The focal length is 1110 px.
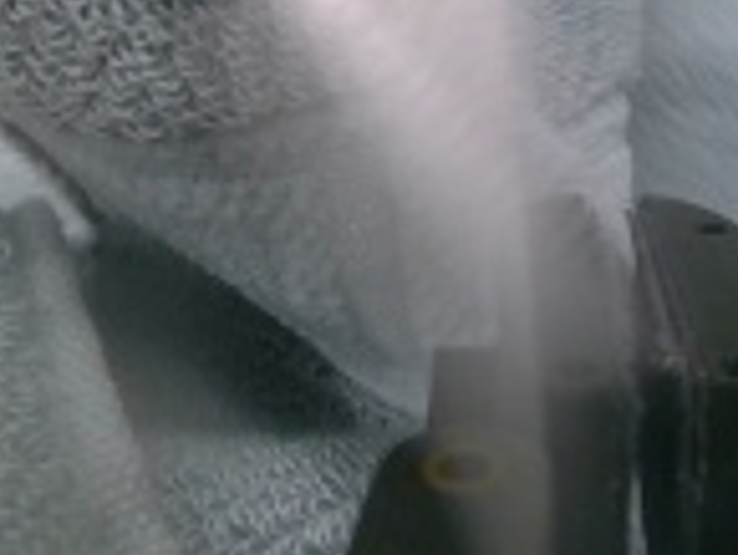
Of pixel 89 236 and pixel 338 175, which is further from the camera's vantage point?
pixel 89 236

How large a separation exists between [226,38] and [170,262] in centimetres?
8.5

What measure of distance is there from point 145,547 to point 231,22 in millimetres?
72

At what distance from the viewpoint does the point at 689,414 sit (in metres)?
0.08

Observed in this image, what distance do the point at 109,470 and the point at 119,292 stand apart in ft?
0.12

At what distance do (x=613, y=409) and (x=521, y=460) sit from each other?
0.02m

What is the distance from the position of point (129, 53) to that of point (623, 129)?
0.10m

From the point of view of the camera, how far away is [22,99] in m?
0.11

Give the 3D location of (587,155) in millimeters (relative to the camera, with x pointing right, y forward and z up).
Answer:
(34, 169, 19)

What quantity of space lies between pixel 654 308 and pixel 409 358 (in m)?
0.06

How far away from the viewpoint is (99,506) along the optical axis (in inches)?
5.85

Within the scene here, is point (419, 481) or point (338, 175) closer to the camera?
point (419, 481)

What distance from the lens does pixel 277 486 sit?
0.15 m

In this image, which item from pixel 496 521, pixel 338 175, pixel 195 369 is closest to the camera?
pixel 496 521

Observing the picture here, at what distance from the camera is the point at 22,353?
0.17 metres

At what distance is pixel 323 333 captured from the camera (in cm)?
15.3

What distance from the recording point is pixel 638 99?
7.10 inches

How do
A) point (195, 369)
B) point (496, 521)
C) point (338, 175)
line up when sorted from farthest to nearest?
point (195, 369)
point (338, 175)
point (496, 521)

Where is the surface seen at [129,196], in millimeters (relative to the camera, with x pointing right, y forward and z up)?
(-27, 130, 9)

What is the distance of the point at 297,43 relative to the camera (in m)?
0.10

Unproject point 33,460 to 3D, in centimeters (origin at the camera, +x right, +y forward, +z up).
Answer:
(-4.4, 15.5, -2.4)

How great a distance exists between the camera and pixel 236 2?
0.10 m
